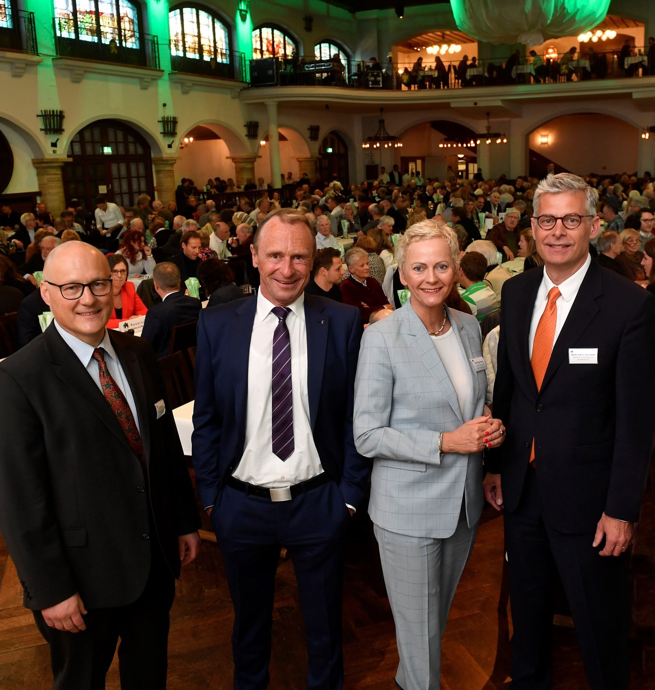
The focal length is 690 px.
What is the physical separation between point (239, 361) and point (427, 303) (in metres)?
0.58

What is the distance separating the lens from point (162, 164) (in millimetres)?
17142

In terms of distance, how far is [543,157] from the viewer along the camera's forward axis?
27077 millimetres

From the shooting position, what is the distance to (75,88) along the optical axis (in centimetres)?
1464

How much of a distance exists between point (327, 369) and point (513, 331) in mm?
569

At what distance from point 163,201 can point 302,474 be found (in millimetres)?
16309

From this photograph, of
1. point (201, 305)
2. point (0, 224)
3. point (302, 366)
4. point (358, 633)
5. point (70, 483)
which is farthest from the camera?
point (0, 224)

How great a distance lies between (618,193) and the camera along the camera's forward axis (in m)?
13.1

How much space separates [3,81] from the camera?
43.2 ft

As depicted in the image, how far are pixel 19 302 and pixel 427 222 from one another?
13.8 feet

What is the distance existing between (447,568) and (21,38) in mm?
14654

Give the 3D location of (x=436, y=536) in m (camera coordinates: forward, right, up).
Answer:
(2.01, 0.32, -0.55)

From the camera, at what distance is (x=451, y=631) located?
8.99ft

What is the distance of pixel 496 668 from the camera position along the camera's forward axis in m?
2.53

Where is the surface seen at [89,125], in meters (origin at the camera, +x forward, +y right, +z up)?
(15.72, -5.46, 5.05)

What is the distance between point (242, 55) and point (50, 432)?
19353 mm

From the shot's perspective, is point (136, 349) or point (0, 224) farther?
point (0, 224)

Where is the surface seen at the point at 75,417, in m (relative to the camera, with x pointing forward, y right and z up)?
(1.76, -0.65, -0.19)

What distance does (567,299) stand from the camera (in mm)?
1980

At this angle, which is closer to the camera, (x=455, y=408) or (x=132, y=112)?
(x=455, y=408)

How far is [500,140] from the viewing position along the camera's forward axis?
2407 centimetres

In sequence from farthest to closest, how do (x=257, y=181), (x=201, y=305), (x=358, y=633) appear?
(x=257, y=181) → (x=201, y=305) → (x=358, y=633)

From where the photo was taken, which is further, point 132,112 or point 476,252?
point 132,112
